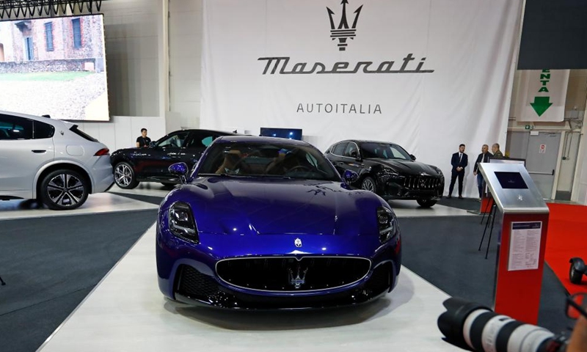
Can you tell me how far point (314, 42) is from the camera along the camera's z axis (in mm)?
10133

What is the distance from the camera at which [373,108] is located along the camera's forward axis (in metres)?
9.93

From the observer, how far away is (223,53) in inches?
424

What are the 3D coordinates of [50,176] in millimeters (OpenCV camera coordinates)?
(-3468, 5, 5148)

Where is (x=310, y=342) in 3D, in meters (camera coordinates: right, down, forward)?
(0.10, 0.97, 2.10)

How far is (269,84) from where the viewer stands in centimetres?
1056

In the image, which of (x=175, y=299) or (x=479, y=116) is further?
(x=479, y=116)

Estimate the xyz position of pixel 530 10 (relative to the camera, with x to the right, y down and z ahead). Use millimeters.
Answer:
(5290, -3687, 8023)

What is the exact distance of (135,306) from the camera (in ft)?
8.10

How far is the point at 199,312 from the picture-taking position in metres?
2.40

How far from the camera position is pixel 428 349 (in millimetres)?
2105

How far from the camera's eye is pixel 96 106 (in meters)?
11.2

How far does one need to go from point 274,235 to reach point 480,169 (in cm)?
154

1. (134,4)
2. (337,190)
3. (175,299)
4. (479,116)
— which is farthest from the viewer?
(134,4)

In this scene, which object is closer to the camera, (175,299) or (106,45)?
(175,299)

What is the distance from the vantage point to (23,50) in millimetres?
11391

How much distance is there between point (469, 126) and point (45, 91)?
41.7 ft

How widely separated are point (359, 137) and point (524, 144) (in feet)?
15.4

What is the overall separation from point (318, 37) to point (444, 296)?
876cm

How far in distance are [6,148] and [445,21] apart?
9603mm

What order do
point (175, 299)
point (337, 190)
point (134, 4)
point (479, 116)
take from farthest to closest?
point (134, 4)
point (479, 116)
point (337, 190)
point (175, 299)

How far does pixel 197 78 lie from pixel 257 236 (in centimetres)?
1056

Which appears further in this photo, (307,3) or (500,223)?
(307,3)
